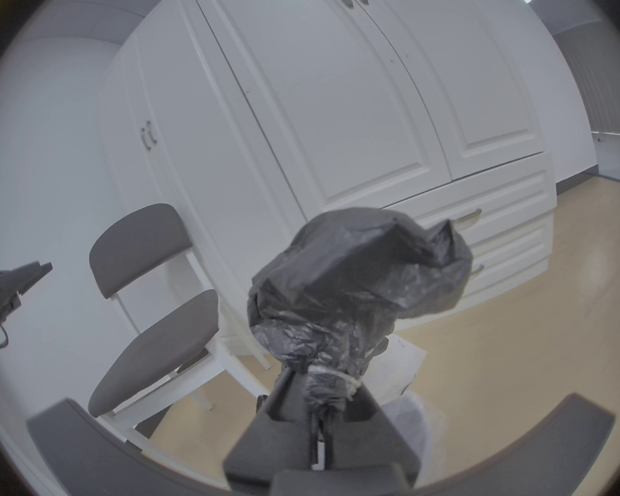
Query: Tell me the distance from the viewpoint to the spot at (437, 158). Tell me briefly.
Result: 370 millimeters or so.
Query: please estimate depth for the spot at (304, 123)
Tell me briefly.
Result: The camera is 408 millimeters from the spot at (304, 123).
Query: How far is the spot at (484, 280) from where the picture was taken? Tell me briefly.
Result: The camera is 438 millimeters from the spot at (484, 280).
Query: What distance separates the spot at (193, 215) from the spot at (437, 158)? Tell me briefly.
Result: Roughly 751 millimeters in a straight line.
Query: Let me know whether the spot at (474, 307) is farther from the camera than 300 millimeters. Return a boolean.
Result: True
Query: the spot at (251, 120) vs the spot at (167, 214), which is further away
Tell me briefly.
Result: The spot at (167, 214) is further away.
